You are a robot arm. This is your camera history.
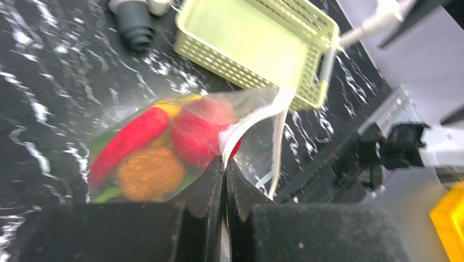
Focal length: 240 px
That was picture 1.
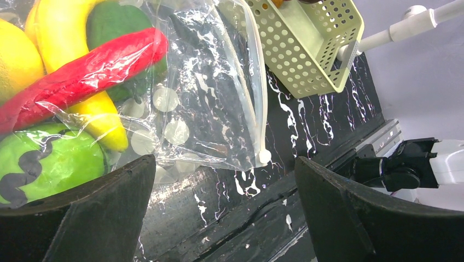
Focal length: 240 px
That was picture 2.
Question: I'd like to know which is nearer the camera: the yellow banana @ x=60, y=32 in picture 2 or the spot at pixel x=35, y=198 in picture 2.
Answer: the spot at pixel x=35, y=198 in picture 2

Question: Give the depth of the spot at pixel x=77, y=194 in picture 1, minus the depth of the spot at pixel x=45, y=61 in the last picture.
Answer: 16.4 centimeters

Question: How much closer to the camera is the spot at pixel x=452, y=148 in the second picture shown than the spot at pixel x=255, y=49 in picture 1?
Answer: 12.7 centimeters

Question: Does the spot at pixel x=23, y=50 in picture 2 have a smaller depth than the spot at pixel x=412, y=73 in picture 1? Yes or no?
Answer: yes

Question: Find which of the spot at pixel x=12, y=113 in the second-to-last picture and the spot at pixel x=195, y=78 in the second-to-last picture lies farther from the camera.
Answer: the spot at pixel x=195, y=78 in the second-to-last picture

